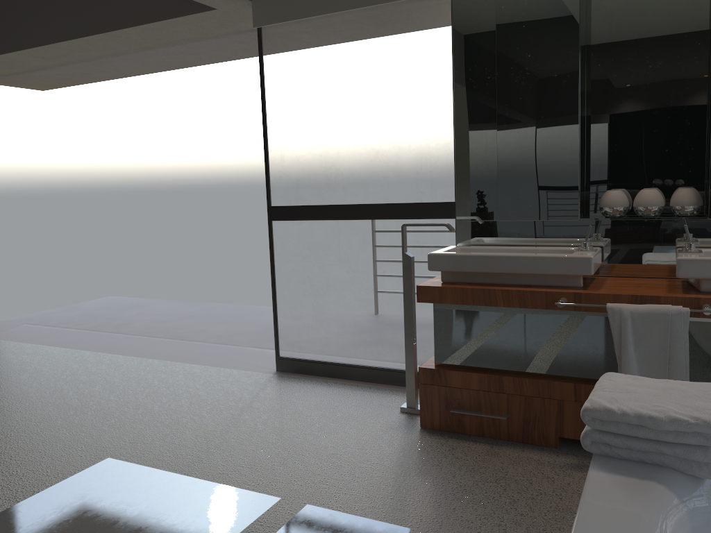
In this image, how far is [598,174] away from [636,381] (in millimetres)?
1716

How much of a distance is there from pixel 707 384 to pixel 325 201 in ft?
16.6

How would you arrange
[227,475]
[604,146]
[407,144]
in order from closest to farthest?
1. [227,475]
2. [604,146]
3. [407,144]

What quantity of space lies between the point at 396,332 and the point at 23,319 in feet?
16.5

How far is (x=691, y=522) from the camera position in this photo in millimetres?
1320

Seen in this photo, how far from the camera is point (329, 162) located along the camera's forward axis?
6.41 m

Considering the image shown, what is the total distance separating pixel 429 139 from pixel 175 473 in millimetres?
4213

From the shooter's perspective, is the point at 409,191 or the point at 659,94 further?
the point at 409,191

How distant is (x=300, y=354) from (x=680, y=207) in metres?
6.92

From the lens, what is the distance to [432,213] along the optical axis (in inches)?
135

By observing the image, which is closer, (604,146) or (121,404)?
(604,146)

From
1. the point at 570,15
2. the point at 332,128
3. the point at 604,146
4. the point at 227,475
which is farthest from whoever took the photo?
the point at 332,128

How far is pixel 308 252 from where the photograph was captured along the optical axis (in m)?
6.58

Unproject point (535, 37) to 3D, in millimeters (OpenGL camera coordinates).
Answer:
(870, 1078, -2972)

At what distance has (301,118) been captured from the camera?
658 centimetres

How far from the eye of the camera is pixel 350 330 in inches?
382

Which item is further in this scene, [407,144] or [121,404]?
[407,144]

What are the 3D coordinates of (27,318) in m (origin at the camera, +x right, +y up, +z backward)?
(-3.29, -0.58, -6.18)

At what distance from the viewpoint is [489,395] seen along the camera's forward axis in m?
2.83

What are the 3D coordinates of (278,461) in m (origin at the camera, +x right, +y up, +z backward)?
(-0.34, -0.88, -2.70)

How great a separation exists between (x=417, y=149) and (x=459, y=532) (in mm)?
4358

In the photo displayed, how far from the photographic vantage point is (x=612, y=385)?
5.40 ft

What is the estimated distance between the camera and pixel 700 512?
1.36 metres
